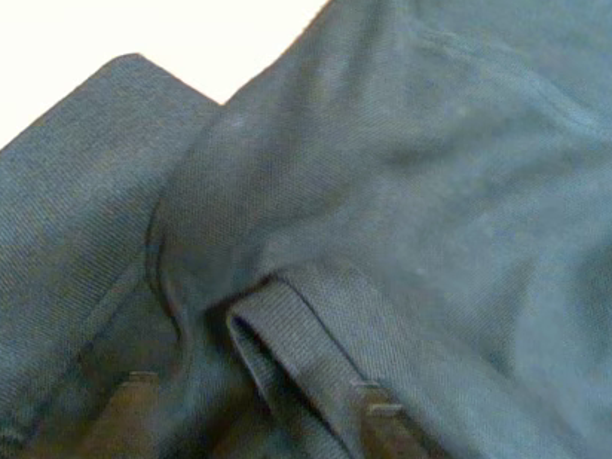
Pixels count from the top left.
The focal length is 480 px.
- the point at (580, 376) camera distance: 6.7 in
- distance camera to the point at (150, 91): 6.3 in
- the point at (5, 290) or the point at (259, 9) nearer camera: The point at (5, 290)
